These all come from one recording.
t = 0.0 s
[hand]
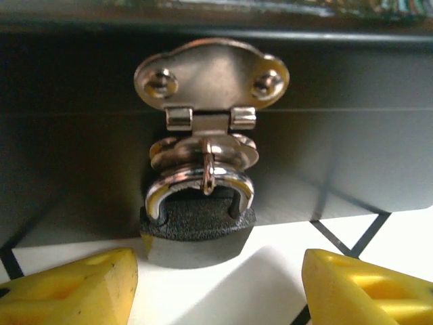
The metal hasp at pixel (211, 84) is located 7 cm from the end effector's fingertips.
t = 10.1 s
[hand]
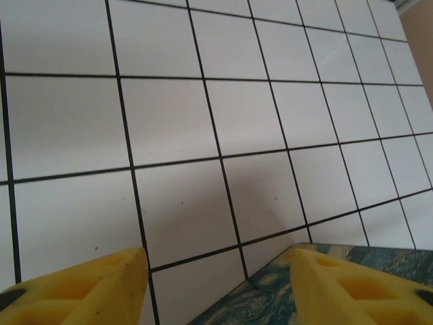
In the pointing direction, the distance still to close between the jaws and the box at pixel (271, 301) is 8 cm.
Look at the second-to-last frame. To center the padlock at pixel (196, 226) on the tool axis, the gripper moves 1 cm left and 2 cm up.
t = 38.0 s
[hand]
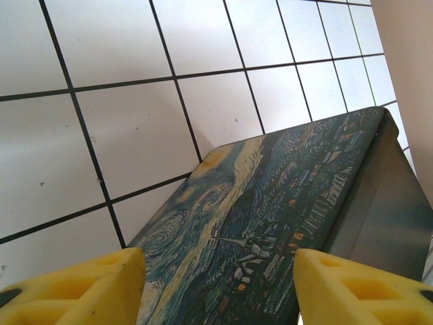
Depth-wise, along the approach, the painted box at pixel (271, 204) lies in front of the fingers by 5 cm.
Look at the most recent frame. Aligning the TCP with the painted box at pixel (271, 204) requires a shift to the right.
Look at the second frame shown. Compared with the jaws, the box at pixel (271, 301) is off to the right.
